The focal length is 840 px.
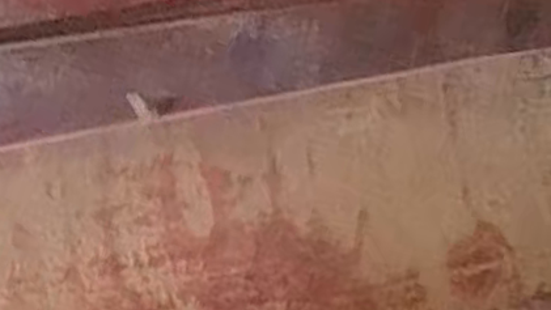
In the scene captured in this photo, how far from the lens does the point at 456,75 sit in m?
0.578

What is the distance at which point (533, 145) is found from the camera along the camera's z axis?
1.886 ft

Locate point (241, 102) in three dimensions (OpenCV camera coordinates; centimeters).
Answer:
(-2.2, -3.4, 54.6)

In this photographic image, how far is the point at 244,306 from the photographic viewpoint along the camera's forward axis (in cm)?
53.5

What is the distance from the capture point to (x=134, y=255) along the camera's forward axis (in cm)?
53.9

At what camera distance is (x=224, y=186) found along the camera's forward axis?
0.554 m

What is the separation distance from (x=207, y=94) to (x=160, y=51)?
0.041 m

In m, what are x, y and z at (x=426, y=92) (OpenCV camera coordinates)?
(0.100, -0.042, 0.574)

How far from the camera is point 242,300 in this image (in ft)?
1.758

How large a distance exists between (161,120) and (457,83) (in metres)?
0.201

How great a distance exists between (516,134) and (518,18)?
0.258 ft

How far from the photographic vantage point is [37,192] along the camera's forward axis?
54.7cm

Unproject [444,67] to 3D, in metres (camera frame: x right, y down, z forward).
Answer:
(0.113, -0.059, 0.577)

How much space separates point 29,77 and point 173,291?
0.167 m

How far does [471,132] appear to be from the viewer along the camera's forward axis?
0.573 m

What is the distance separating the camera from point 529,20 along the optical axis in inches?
21.54

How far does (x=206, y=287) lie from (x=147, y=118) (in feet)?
0.381

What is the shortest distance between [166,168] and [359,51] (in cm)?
14.6
